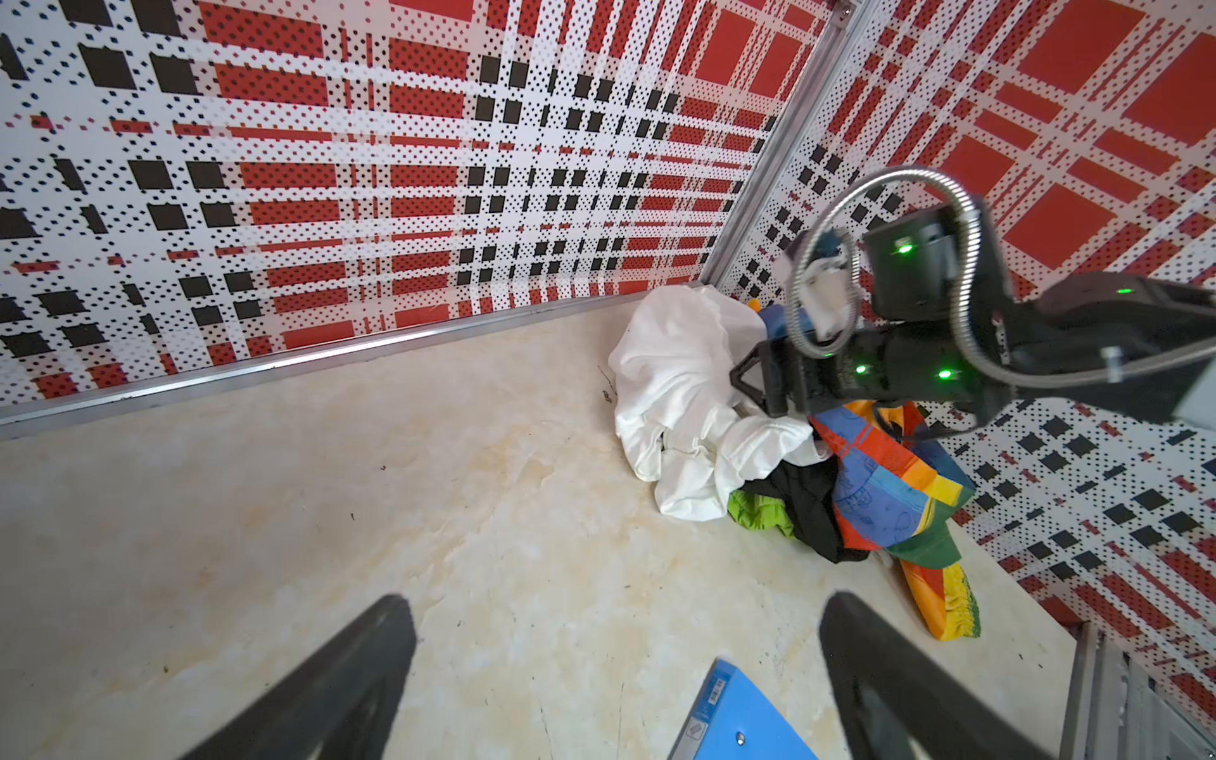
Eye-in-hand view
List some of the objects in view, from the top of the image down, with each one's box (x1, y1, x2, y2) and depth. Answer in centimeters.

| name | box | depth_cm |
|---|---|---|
| white cloth | [609, 286, 830, 521] | 44.4 |
| multicolored cloth | [811, 402, 980, 640] | 38.1 |
| black cloth | [741, 457, 869, 564] | 44.7 |
| lime green cloth | [728, 490, 794, 536] | 48.6 |

